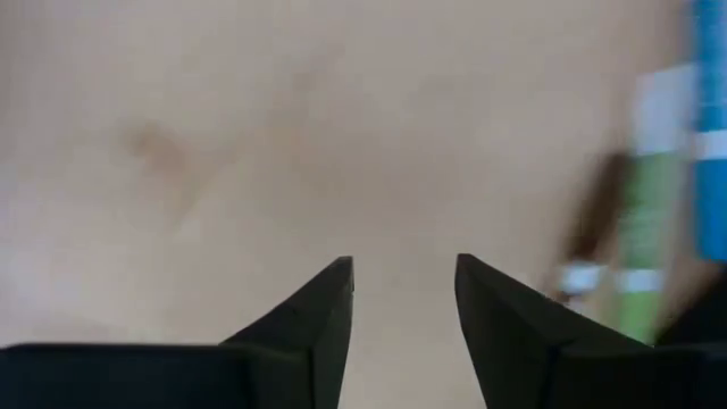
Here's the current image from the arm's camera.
Q: Advance the TCP 6.7 inches along its approach direction: would it remain short of the blue marker? Return a boolean.
A: false
Q: The blue marker sideways from the fingers: how far? Report lengths in inches. Don't use digits.
A: five inches to the right
